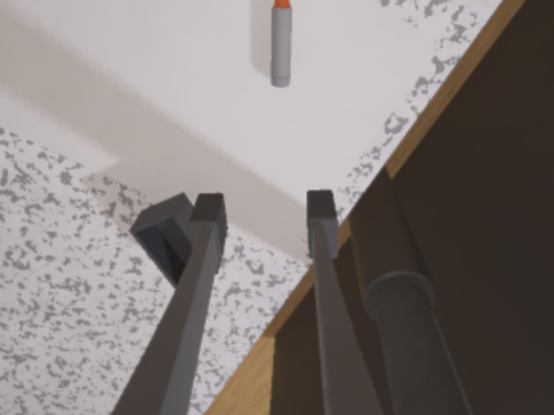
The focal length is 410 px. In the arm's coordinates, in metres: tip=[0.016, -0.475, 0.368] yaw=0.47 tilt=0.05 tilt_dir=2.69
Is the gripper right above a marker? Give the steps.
Marker: at (281, 35)
Where the gripper would land: (288, 48)
Gap right in the image: about -0.006 m
Gap up in the image: about 0.012 m
Image right, in the arm's axes = (cos(yaw), sin(yaw)) = (cos(0.47), sin(0.47)) = (0.892, 0.453)
Image up, in the arm's axes = (-sin(yaw), cos(yaw)) = (-0.453, 0.892)
Move = gap right * image right + gap up * image up = -0.006 * (0.892, 0.453) + 0.012 * (-0.453, 0.892) = (-0.011, 0.008) m
Goal = tip + move = (0.016, -0.475) + (-0.011, 0.008) = (0.005, -0.467) m
Distance to move = sqrt((-0.011)^2 + 0.008^2) = 0.014 m
Lined up (within 0.02 m)? 0.014 < 0.02, so yes
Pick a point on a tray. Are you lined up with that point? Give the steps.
Tray: at (166, 235)
Where the gripper would land: (288, 48)
Gap right in the image: about -0.153 m
Gap up in the image: about -0.216 m
Image right, in the arm's axes = (cos(yaw), sin(yaw)) = (cos(0.47), sin(0.47)) = (0.892, 0.453)
Image up, in the arm's axes = (-sin(yaw), cos(yaw)) = (-0.453, 0.892)
Move = gap right * image right + gap up * image up = -0.153 * (0.892, 0.453) + (-0.216) * (-0.453, 0.892) = (-0.039, -0.262) m
Goal = tip + move = (0.016, -0.475) + (-0.039, -0.262) = (-0.023, -0.737) m
Distance to move = sqrt((-0.039)^2 + (-0.262)^2) = 0.265 m
Lined up (within 0.02 m)? 0.265 >= 0.02, so no
